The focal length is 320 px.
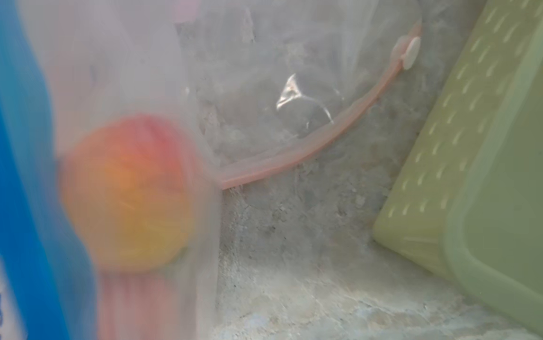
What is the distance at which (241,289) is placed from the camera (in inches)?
7.66

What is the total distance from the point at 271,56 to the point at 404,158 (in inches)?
3.92

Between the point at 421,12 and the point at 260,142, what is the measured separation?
0.396ft

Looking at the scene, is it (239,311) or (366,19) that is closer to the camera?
(239,311)

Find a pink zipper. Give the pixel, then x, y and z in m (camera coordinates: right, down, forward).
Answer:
(325, 137), at (0.030, -0.017, 0.214)

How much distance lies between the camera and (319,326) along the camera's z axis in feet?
0.647

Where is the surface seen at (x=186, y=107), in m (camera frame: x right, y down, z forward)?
(-0.057, -0.038, 0.208)

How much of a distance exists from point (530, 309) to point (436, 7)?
0.568 ft

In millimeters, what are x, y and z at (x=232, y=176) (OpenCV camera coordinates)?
(-26, 4, 204)

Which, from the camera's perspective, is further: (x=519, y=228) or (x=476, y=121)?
(x=519, y=228)

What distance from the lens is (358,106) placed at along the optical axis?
22.0 cm

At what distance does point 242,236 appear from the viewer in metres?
0.200

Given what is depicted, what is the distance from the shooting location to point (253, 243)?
200 millimetres

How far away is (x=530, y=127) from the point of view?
22.9 cm

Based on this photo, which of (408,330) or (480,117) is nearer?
(480,117)

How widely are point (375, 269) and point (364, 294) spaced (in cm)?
1.5

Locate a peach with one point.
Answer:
[130,190]

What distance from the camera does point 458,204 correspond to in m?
0.130

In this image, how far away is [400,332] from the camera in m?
0.203
